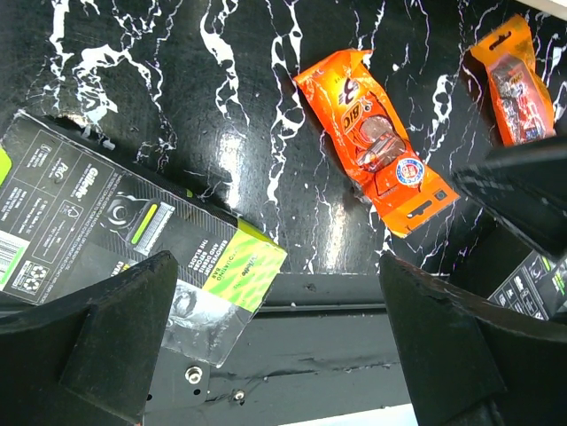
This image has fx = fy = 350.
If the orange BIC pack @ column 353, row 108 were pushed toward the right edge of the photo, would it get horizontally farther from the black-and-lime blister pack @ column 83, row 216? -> Yes.
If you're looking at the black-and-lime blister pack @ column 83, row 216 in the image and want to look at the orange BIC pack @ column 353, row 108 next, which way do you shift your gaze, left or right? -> Right.
